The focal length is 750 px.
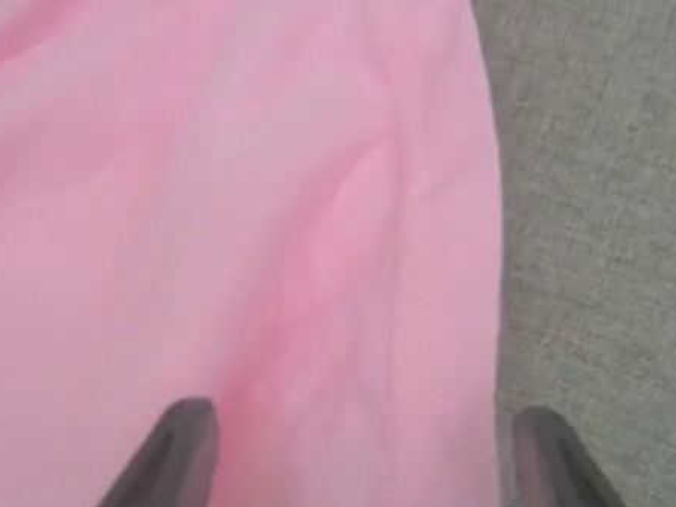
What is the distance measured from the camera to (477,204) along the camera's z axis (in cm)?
13.7

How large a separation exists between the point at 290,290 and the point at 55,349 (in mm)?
51

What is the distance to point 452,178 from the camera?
0.139m

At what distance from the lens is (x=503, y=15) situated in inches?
6.37

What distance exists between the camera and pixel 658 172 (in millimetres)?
142

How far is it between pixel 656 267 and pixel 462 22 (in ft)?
0.197

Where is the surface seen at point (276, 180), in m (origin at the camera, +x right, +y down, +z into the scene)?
(-0.012, -0.014, 0.146)

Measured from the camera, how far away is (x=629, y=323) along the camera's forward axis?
0.131m

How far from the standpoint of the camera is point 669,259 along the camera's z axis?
0.135 metres

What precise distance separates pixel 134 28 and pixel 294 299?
0.247ft

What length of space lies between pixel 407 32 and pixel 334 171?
32mm

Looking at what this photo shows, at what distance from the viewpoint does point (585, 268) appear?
0.137 meters

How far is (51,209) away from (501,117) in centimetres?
9.6

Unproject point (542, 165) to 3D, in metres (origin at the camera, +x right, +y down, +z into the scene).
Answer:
(0.039, -0.016, 0.146)

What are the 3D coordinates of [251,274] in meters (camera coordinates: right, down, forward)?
(-0.016, 0.004, 0.141)

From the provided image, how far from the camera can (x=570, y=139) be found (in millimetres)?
148

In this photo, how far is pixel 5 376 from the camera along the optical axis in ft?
0.492
